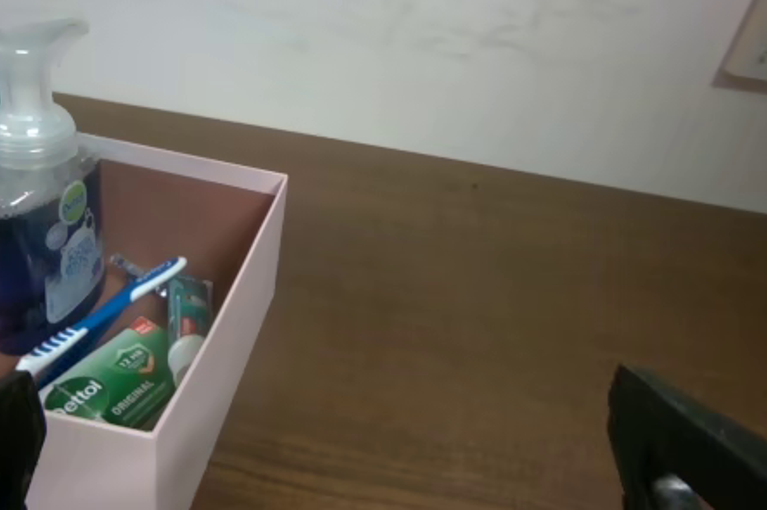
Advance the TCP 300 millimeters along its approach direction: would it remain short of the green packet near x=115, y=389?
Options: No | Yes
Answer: No
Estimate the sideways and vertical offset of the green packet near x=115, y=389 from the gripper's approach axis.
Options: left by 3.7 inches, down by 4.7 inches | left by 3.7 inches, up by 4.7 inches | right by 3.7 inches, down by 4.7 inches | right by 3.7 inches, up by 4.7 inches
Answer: left by 3.7 inches, down by 4.7 inches
